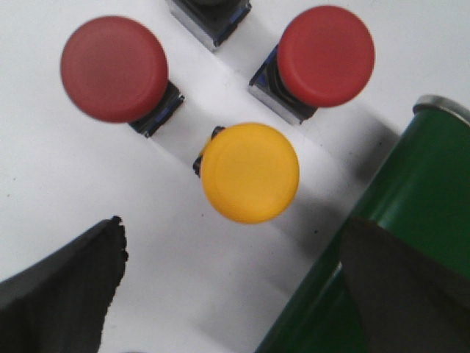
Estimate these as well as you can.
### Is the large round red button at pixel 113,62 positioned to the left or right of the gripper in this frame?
Left

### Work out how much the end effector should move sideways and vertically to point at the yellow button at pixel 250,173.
0.7 centimeters to the right, then 1.9 centimeters up

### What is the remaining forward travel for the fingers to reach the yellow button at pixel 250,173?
3.2 centimeters

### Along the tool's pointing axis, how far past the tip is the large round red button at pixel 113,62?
4.1 centimeters

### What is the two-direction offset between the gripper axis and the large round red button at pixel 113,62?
4.4 centimeters to the left, then 5.9 centimeters up

